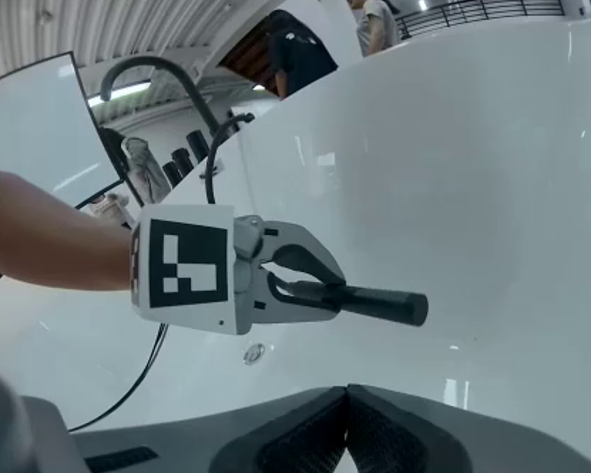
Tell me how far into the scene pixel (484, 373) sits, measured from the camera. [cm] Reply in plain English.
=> The estimated depth of pixel (484, 373) from the camera is 22.2 cm.
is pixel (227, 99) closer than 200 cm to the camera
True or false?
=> False.
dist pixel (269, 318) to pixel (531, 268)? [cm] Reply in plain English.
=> In the real scene, pixel (269, 318) and pixel (531, 268) are separated by 40.1 cm, point to point.
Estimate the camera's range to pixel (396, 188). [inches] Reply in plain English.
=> In camera coordinates, pixel (396, 188) has a depth of 13.0 in.
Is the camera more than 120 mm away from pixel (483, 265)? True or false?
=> True.
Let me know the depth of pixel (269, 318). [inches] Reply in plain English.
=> The depth of pixel (269, 318) is 8.2 in.
